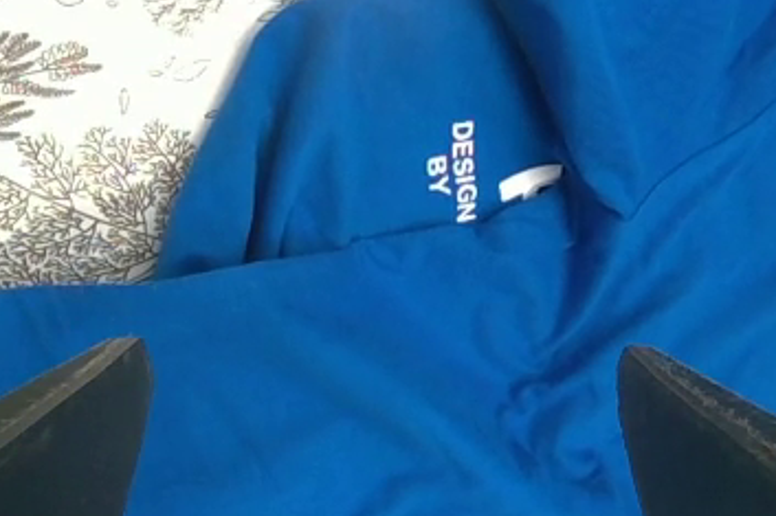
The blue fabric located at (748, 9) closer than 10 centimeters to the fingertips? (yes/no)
no

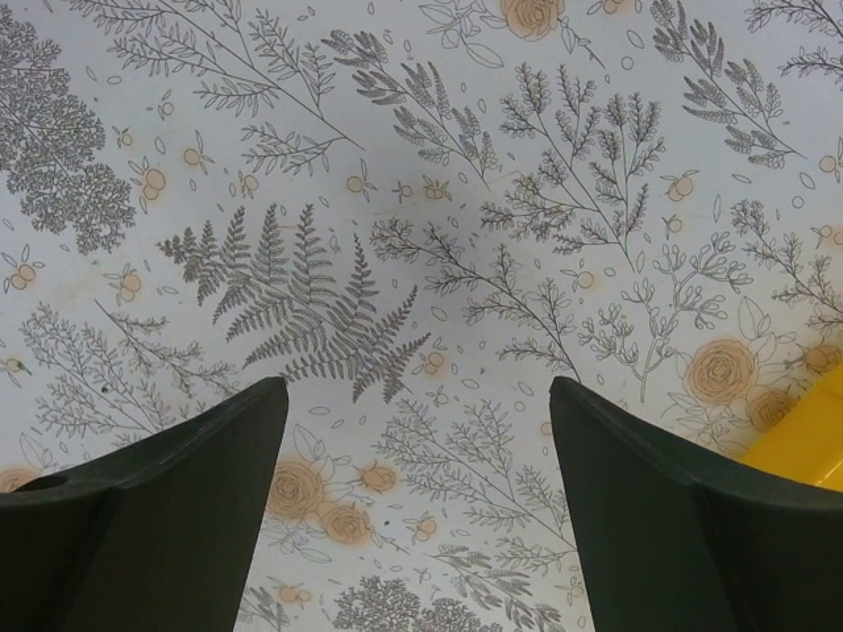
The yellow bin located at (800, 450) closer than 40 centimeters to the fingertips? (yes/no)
yes

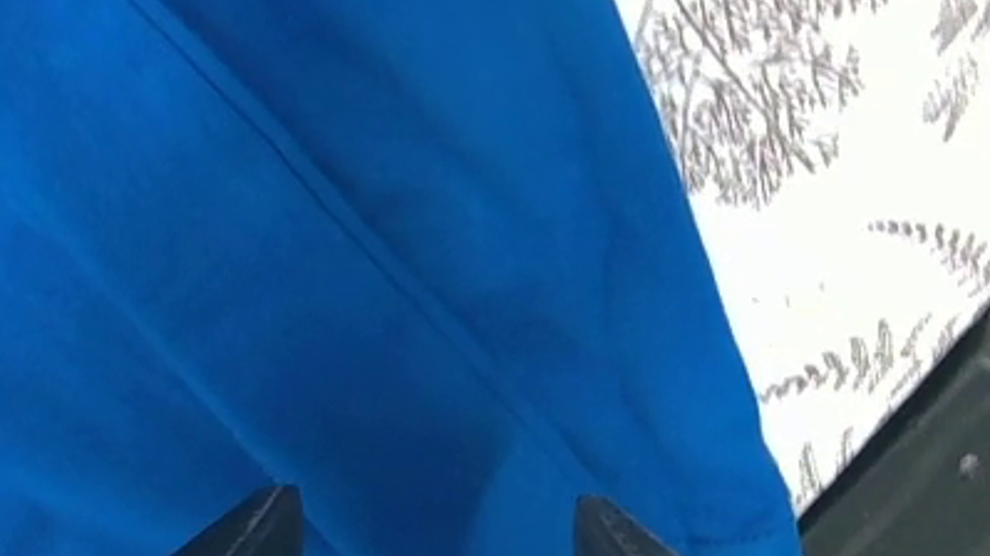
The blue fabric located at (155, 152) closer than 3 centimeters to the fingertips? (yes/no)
no

